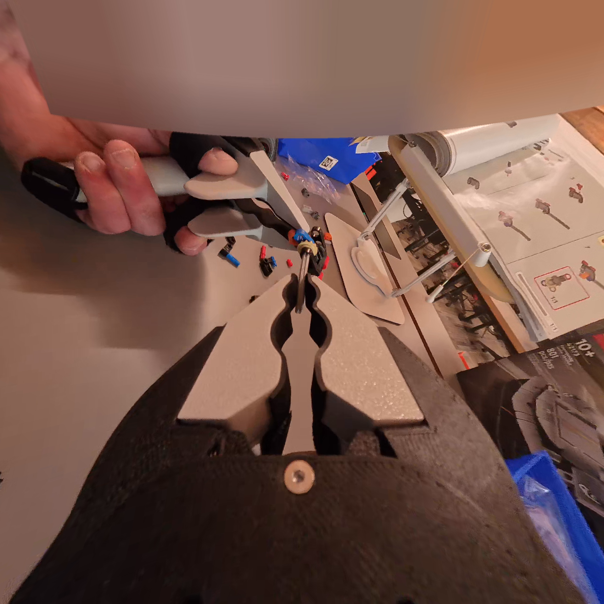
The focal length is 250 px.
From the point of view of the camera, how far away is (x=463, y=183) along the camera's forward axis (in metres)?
0.356

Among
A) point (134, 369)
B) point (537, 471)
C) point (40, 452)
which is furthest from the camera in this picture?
point (537, 471)

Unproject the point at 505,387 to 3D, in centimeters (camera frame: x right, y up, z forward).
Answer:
(36.6, -15.3, 45.6)

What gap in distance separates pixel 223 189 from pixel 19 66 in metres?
0.117

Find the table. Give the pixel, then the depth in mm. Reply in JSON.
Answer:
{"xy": [81, 327], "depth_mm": 159}

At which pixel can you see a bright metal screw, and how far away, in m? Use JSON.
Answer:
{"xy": [299, 478], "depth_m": 0.053}

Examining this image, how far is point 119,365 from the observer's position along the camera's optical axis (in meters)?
0.162

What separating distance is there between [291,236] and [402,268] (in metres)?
0.556

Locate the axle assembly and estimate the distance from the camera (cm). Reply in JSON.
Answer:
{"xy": [309, 246], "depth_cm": 15.5}

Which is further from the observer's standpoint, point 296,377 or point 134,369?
point 296,377

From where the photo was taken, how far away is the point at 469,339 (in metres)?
3.527

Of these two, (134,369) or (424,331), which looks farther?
(424,331)

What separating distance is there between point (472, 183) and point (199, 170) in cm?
37.0

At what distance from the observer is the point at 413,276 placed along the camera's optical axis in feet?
2.206

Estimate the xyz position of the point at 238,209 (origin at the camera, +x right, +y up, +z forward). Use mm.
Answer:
(-49, 71, 194)

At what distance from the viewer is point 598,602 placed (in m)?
0.262

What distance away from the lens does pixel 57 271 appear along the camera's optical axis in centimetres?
16.5

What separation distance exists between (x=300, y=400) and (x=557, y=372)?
44.9 centimetres

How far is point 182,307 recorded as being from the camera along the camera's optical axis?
8.25 inches

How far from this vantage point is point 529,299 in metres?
0.296
